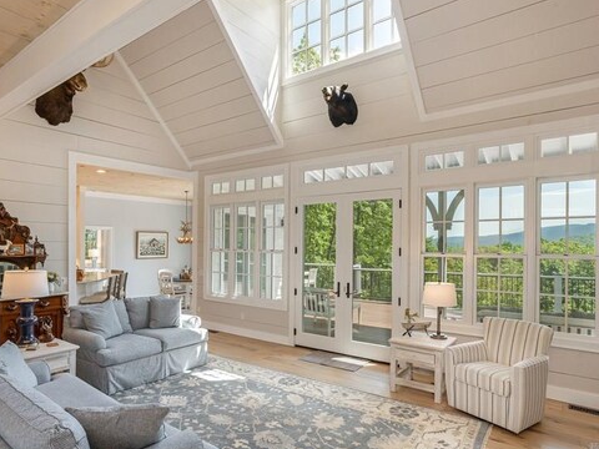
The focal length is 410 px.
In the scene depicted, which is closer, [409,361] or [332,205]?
[409,361]

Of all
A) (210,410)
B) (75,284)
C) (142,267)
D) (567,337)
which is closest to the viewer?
(210,410)

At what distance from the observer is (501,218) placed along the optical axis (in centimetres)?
466

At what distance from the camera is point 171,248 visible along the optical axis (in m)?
11.6

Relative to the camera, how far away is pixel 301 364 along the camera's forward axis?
5117 mm

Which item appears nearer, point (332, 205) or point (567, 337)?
point (567, 337)

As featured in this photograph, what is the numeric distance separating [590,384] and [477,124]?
2.82m

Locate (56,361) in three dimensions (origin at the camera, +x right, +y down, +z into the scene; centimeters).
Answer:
(-214, 121, 338)

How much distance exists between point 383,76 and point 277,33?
191cm

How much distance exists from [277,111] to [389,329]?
3.46 m

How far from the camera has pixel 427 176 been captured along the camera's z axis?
16.6ft

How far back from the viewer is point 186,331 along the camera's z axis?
469cm

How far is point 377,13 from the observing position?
211 inches

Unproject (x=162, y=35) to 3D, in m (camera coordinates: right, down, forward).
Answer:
(-1.84, -2.53, 5.38)

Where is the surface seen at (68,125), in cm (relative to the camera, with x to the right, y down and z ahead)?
(-323, -138, 543)

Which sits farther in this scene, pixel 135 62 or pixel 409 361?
pixel 135 62

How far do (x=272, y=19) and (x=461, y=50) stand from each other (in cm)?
291

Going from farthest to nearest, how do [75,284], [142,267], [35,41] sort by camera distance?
[142,267] → [75,284] → [35,41]

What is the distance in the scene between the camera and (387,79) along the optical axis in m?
5.23

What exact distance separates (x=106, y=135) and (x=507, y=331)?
18.6 feet

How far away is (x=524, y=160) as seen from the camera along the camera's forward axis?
4.52m

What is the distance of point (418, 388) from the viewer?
4.25 metres

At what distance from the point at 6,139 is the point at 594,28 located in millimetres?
6343
